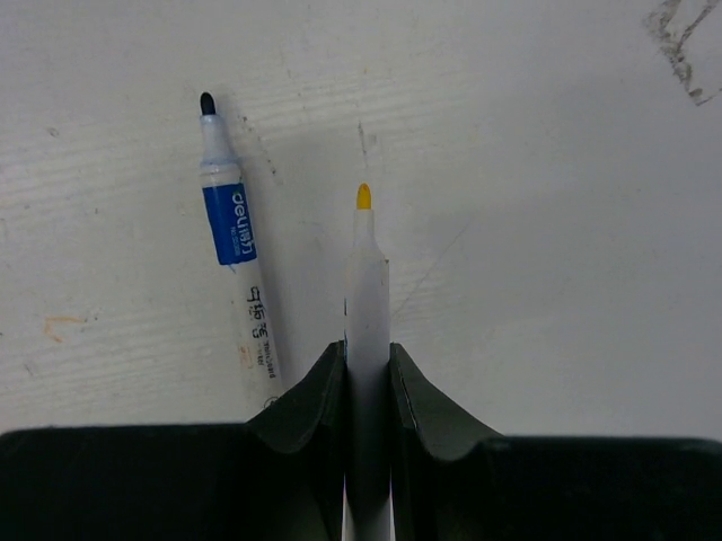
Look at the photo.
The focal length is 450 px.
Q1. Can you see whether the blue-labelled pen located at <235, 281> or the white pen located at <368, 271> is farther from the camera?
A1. The blue-labelled pen.

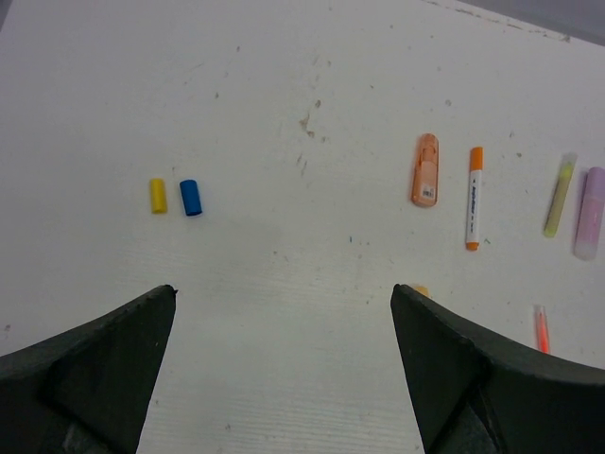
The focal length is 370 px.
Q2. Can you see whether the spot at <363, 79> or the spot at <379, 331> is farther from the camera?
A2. The spot at <363, 79>.

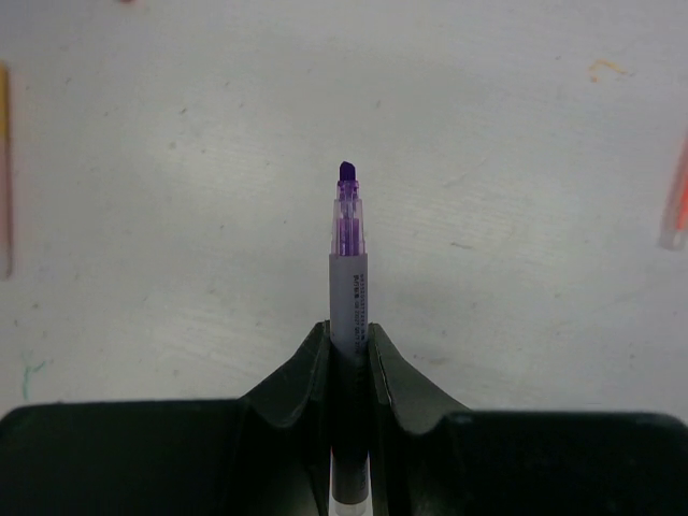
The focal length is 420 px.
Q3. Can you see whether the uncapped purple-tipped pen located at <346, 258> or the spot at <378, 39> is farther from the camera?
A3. The spot at <378, 39>.

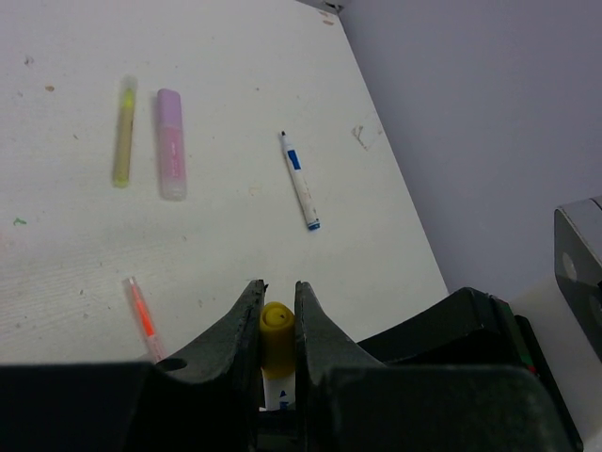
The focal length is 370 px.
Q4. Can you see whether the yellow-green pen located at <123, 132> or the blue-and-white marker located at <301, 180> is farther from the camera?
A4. The blue-and-white marker.

